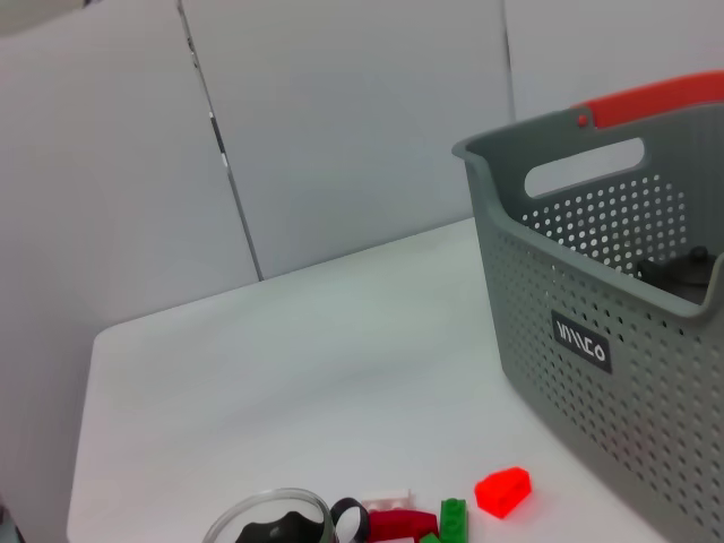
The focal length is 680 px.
Operator: To sit in the horizontal centre of the image, should the small red plastic block at (503, 489) move right or left?
1) right
2) left
Robot: 2) left
Operator: where is the green block at (454, 511) relative to the small red plastic block at (503, 489) in camera left/right, up/down, forward/back terms?
1) right 3 centimeters, down 1 centimeter, back 0 centimeters
2) left 3 centimeters, down 1 centimeter, back 0 centimeters
Robot: 2) left 3 centimeters, down 1 centimeter, back 0 centimeters
